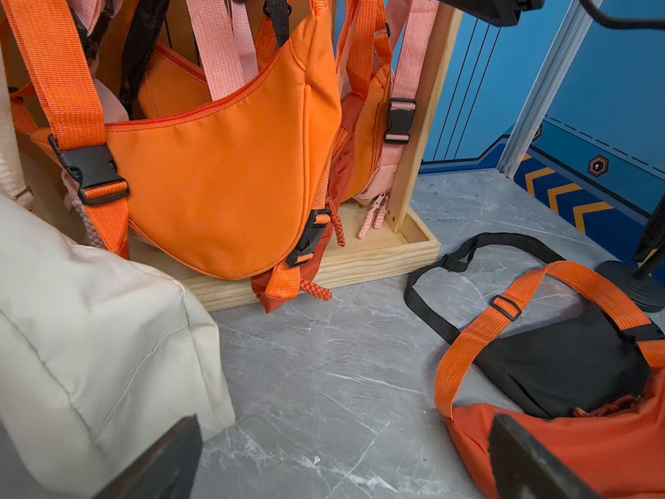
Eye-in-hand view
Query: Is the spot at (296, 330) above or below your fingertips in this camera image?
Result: Above
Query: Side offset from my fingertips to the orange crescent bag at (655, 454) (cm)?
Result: 32.6 cm to the right
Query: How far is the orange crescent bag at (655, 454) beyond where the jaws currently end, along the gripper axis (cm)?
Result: Around 14.0 cm
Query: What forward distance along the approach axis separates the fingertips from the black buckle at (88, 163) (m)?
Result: Around 0.228 m
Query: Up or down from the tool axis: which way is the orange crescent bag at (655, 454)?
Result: Down
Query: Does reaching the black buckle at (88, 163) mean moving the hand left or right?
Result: Left
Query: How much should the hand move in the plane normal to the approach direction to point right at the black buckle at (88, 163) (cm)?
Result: 23.8 cm to the left and 3.2 cm up
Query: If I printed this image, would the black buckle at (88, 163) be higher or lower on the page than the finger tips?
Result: Higher
